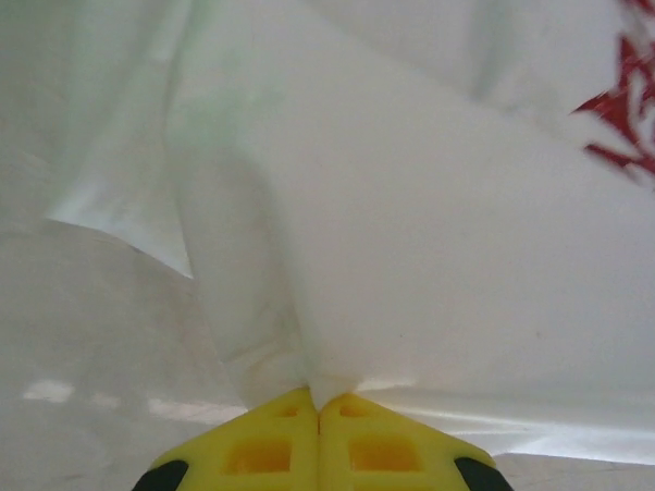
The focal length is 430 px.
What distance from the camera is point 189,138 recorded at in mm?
138

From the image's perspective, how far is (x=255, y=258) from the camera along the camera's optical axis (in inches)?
5.86

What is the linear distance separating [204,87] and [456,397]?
0.150 metres

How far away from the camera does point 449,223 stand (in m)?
0.170

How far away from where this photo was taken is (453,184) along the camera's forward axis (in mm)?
167

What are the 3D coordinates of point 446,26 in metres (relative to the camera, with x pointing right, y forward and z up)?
(0.043, 0.155, 0.079)

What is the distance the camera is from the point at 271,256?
15.0cm

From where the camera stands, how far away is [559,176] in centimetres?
17.8

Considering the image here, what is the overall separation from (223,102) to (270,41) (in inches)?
1.00

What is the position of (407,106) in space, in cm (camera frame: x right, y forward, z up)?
(2.9, 15.8, 5.1)

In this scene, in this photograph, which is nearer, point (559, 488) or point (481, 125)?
point (481, 125)

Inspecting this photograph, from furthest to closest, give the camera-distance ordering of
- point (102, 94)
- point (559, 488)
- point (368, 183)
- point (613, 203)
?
point (559, 488) → point (613, 203) → point (368, 183) → point (102, 94)

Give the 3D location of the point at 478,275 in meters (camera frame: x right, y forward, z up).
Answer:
(0.063, 0.179, -0.013)

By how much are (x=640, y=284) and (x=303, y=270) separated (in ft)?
0.521

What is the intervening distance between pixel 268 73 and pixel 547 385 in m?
0.176

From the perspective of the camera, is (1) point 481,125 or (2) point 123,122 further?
(1) point 481,125

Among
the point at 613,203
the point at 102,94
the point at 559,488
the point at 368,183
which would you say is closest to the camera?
the point at 102,94

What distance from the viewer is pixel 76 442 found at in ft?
0.489

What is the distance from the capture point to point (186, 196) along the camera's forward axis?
5.57 inches

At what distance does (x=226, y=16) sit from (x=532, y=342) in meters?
0.177

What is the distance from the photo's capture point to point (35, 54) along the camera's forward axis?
0.126 m

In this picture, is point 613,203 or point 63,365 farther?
point 613,203

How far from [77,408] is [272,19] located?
0.150 m
